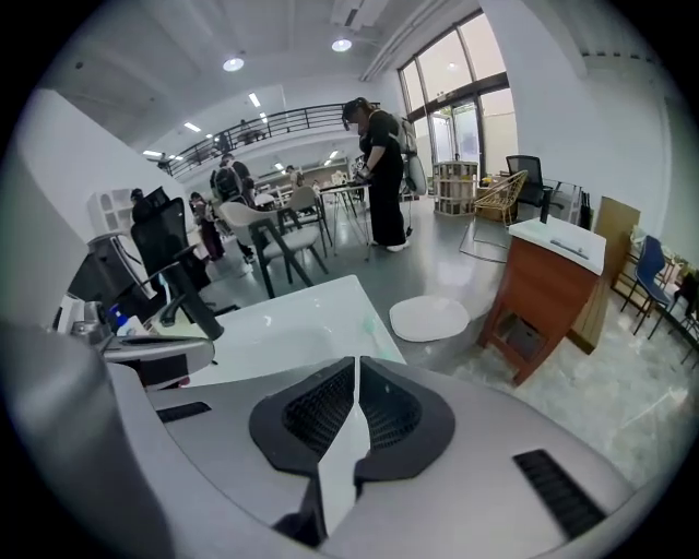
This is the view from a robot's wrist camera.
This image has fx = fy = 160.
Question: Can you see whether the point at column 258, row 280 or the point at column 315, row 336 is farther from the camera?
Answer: the point at column 258, row 280

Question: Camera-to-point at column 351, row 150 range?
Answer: 4.61 m

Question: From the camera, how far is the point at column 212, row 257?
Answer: 2.89 m

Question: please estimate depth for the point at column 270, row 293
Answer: 0.95 m

